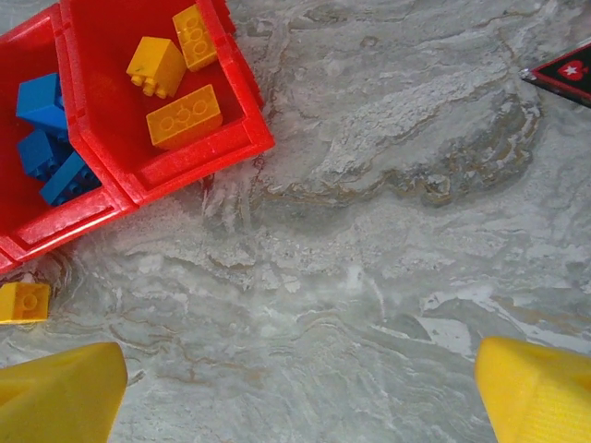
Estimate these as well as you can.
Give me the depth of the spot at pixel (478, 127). 25.7 cm.
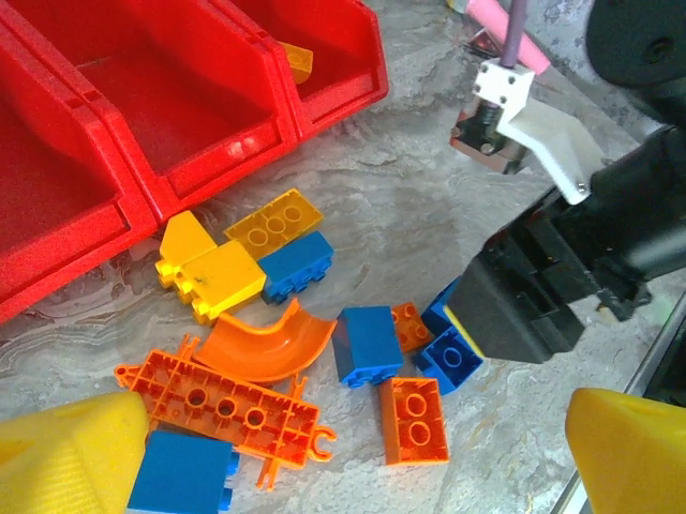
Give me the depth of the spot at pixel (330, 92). 33.5 cm.
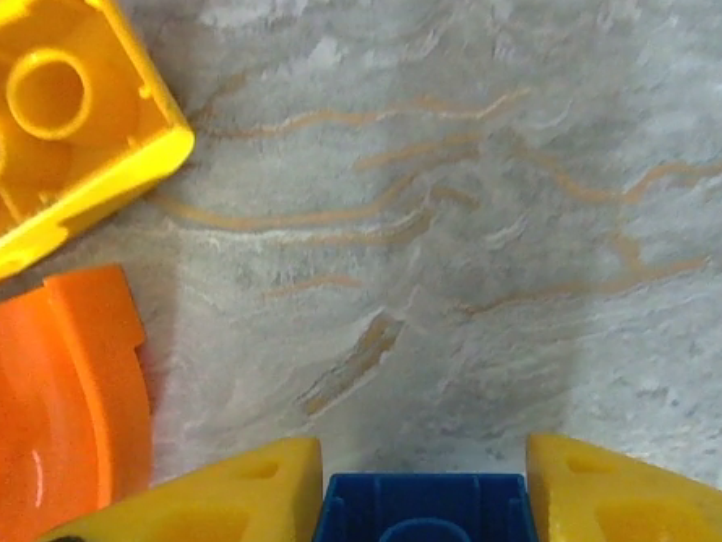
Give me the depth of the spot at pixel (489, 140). 10.8 cm.
